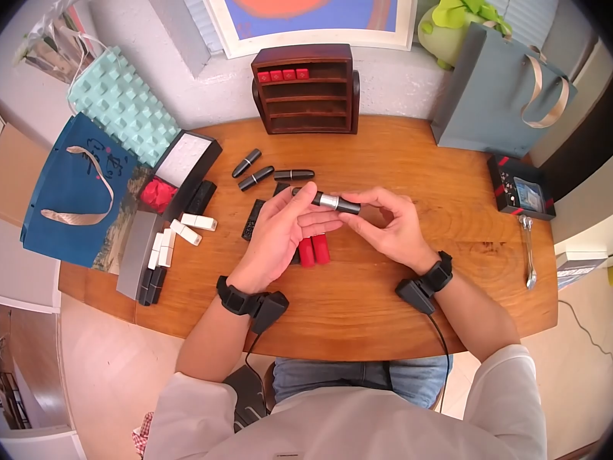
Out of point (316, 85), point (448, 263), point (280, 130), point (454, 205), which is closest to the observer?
point (448, 263)

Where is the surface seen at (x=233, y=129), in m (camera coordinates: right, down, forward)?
(-0.169, -0.236, 0.495)

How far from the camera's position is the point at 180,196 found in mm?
419

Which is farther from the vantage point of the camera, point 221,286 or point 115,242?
point 115,242

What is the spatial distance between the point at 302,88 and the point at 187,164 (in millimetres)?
287

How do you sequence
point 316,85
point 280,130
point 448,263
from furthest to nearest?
point 280,130, point 316,85, point 448,263

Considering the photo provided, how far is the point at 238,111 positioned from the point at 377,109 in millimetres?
323

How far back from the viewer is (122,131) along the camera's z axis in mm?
341

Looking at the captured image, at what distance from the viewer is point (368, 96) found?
0.437 metres

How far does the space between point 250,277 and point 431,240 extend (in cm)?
30.8

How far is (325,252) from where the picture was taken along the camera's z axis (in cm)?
38.0

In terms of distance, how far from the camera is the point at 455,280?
0.287 metres

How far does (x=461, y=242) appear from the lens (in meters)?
0.366

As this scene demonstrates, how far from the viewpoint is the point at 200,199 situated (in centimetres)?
42.8

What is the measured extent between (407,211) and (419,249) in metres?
0.065

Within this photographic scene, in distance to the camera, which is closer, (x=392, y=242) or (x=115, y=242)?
(x=392, y=242)

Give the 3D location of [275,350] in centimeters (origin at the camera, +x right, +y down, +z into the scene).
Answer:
(-5.0, 20.0, 35.4)

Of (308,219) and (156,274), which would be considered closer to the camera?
(308,219)

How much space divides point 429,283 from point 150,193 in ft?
1.847

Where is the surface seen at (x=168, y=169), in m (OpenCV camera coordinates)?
(-0.309, -0.140, 0.452)

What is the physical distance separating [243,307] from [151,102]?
457 mm

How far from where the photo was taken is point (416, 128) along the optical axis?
45.3 centimetres

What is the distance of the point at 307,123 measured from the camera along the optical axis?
0.420 meters
